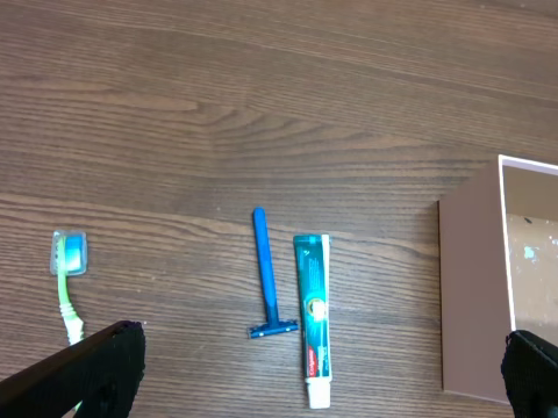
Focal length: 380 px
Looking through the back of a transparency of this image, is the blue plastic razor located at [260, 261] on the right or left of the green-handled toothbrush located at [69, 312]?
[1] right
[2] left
[2] left
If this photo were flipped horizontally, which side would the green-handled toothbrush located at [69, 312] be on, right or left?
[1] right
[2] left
[1] right
